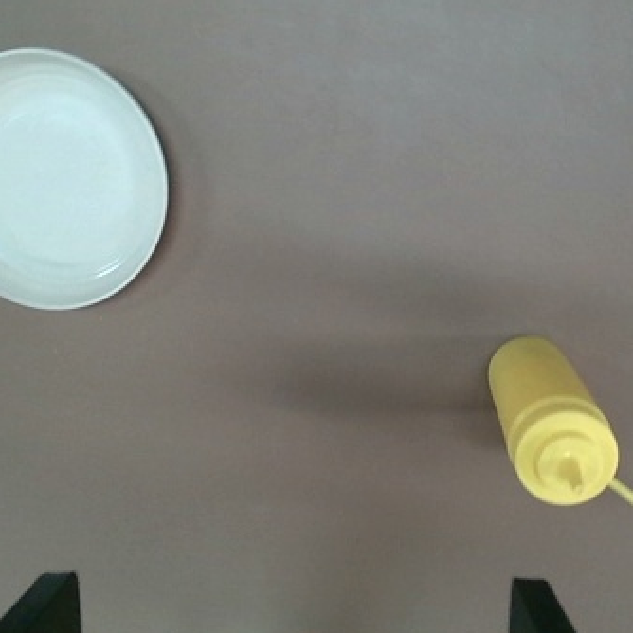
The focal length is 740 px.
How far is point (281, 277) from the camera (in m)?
0.59
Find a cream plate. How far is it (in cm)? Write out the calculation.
Pixel: (44, 175)
Endpoints: (44, 50), (44, 307)
Apparent size = 307 - 50 = 257 px
Real size ~ 20.0 cm
Distance = focal length * real size / apparent size = 740 * 20.0 / 257 = 57.6 cm
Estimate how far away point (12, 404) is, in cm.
64.7
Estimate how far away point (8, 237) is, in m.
0.60
